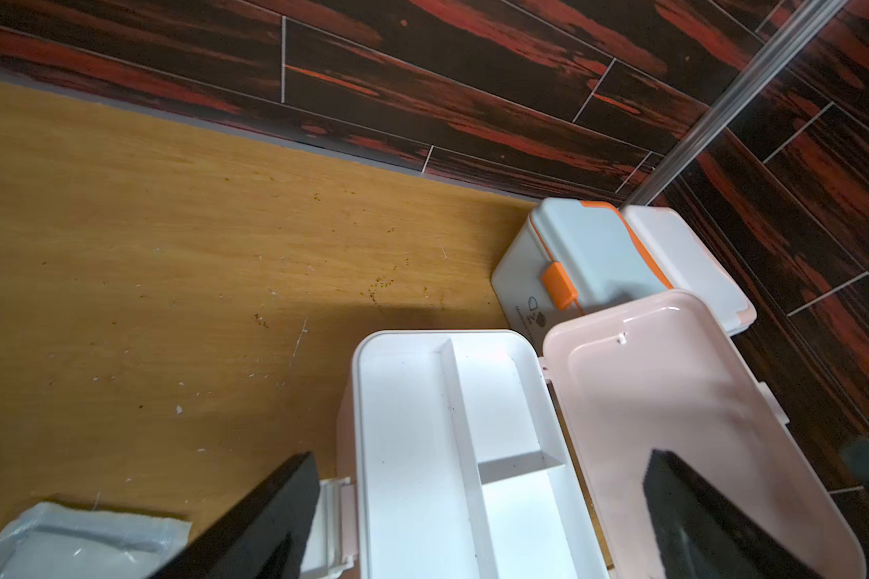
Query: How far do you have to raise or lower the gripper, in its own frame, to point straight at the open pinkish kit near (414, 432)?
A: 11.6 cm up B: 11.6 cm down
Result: B: 11.6 cm down
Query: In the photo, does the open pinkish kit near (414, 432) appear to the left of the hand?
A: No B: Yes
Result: B: Yes
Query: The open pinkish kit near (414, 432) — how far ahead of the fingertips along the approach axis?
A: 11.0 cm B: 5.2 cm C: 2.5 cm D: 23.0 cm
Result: A: 11.0 cm
